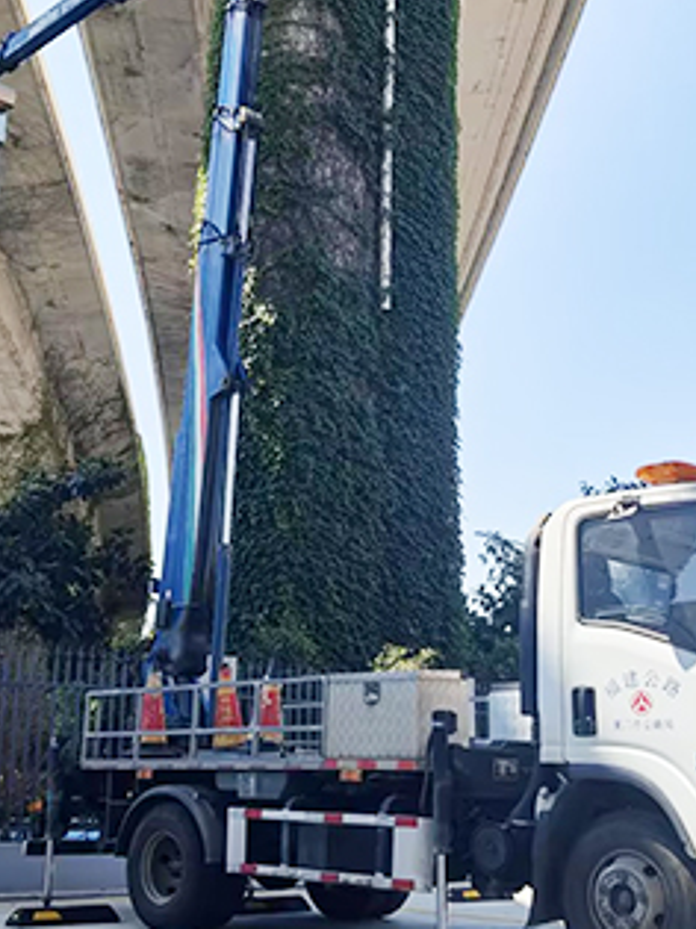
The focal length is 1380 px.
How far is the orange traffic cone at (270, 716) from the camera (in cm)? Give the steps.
Opposite edges: (268, 681), (271, 744)
Real size ~ 37.8 cm
Apparent size = sqrt((271 - 268)**2 + (744 - 681)**2) = 63 px
Distance = focal length * real size / apparent size = 1380 * 37.8 / 63 = 828.0 cm
